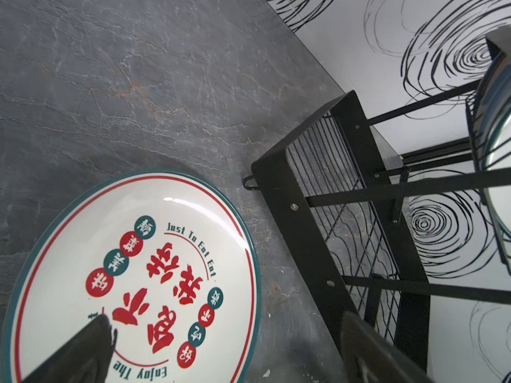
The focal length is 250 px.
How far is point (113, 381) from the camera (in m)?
0.172
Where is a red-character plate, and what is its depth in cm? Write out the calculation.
Pixel: (145, 253)
Edges: (17, 279), (260, 292)
Apparent span = √((260 − 17)² + (292 − 279)²) = 243 px
True span ≈ 20.2 cm
Distance from the camera = focal length × true span ÷ apparent span = 250 × 20.2 ÷ 243 = 20.8 cm
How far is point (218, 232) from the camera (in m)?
0.250
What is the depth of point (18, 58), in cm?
17.6
